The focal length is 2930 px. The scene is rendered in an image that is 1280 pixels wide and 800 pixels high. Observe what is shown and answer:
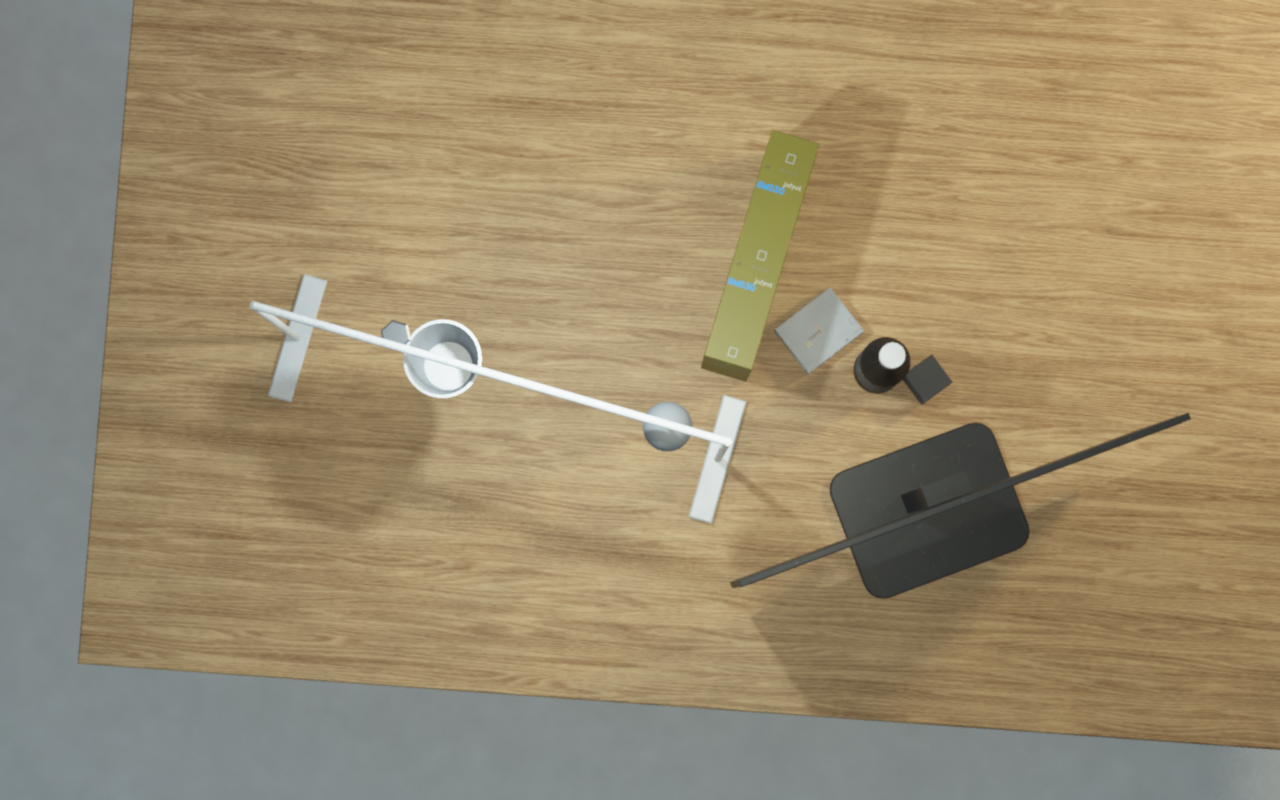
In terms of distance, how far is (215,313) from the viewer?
370.0 centimetres

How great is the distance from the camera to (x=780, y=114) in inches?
146.34

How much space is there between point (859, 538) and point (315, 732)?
1410 millimetres

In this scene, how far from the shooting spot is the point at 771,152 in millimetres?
3512

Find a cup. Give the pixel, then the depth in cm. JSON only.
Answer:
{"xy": [447, 346], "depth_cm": 340.2}

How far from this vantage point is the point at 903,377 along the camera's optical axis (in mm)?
3552

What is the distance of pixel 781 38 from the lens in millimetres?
3723

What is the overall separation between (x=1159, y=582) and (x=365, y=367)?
3.398ft

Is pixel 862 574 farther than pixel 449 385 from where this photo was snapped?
Yes

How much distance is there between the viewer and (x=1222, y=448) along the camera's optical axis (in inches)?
145.21

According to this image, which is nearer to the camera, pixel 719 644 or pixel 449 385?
pixel 449 385

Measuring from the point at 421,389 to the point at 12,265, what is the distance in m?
1.382

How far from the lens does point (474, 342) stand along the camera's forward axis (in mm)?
3303

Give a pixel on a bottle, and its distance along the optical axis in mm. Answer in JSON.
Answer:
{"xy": [881, 365], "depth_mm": 3492}

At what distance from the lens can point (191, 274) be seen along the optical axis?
3.704 meters

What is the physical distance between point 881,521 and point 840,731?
0.822m

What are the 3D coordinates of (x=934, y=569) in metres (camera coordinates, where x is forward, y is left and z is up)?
(3.668, -0.369, -0.212)

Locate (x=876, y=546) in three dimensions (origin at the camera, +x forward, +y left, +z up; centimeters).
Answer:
(367.0, -29.7, -18.4)
